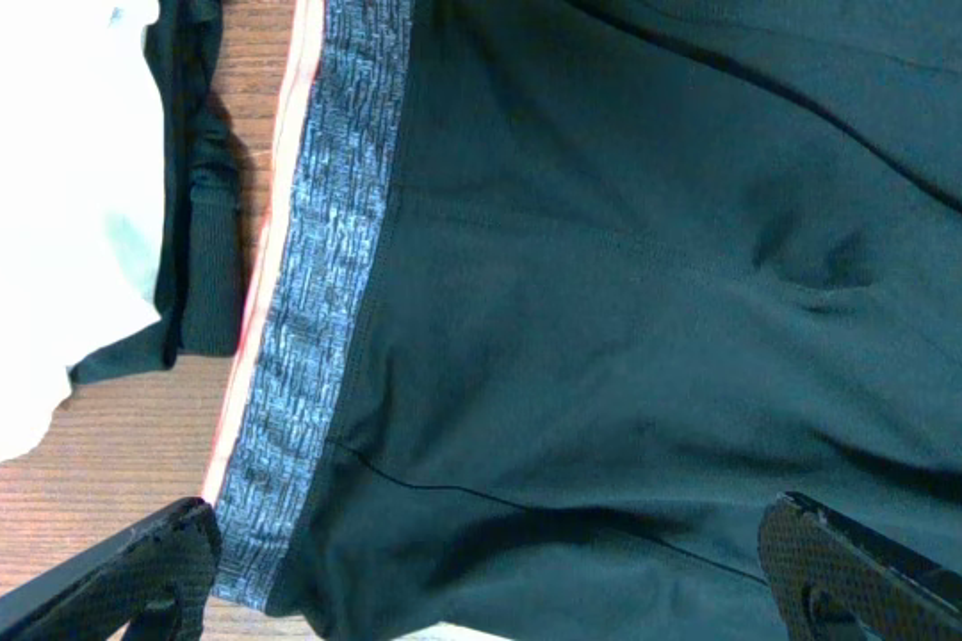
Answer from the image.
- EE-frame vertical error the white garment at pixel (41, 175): 0.034 m up
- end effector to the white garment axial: 0.111 m
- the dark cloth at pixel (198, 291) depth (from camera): 0.225 m
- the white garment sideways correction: 0.141 m to the left
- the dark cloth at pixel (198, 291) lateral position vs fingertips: 0.114 m to the left
